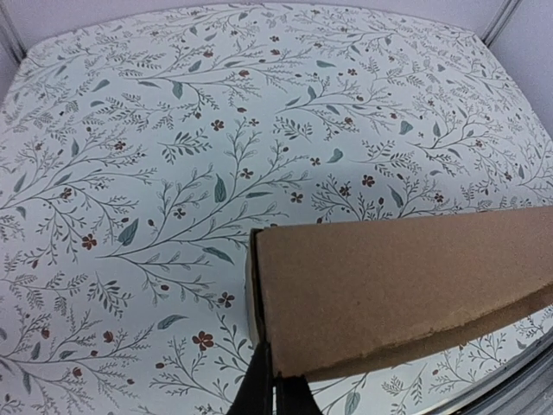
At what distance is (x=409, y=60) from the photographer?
469 millimetres

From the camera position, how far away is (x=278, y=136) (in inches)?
14.09

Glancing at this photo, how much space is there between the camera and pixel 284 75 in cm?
40.6

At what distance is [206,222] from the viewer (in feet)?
0.993

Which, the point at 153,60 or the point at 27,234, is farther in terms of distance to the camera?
the point at 153,60

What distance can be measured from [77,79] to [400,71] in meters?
0.545

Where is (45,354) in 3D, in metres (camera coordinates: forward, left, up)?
(0.220, 0.243, -0.160)

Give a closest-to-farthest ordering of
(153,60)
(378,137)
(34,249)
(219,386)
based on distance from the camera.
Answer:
(219,386), (34,249), (378,137), (153,60)

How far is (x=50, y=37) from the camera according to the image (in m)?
0.427

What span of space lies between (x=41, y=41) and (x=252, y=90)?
0.500 metres

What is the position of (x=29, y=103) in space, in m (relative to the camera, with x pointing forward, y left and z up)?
(0.351, 0.402, 0.165)

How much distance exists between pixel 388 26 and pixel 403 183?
0.395 metres

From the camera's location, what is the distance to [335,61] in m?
0.435

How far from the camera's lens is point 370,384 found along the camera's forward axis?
0.811 ft

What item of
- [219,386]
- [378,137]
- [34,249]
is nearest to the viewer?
[219,386]

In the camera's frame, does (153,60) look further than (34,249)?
Yes

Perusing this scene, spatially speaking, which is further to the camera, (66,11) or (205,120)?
(66,11)

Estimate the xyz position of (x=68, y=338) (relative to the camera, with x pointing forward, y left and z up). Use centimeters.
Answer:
(23.3, 21.2, -14.0)

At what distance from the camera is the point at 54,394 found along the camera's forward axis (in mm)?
203

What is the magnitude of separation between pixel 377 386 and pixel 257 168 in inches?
10.68

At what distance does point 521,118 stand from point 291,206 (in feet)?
1.840

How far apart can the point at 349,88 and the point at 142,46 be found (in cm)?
34.8

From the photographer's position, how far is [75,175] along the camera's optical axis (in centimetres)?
30.8
